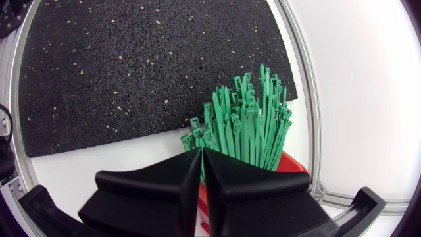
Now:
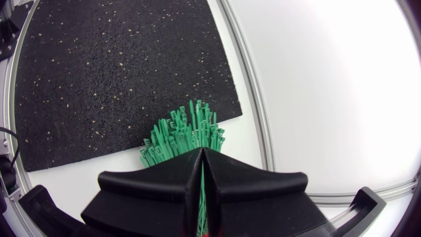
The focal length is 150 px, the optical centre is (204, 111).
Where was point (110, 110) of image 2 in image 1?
[141, 77]
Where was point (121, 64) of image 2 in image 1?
[158, 22]
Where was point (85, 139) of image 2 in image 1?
[101, 116]
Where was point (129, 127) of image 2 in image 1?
[166, 101]
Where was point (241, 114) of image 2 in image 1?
[296, 97]
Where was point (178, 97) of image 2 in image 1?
[231, 67]
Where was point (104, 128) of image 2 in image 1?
[130, 101]
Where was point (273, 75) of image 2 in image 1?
[328, 57]
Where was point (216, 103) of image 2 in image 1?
hidden
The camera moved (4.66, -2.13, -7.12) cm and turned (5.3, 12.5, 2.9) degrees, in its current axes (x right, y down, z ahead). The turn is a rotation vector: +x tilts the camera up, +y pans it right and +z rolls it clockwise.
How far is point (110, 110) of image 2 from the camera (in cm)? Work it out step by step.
In image 1: (141, 77)
Lens distortion: too large to triangulate
Estimated depth ≈ 23.6 cm
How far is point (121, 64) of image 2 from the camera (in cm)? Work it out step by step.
In image 1: (158, 22)
Lens distortion: too large to triangulate
Estimated depth ≈ 25.8 cm
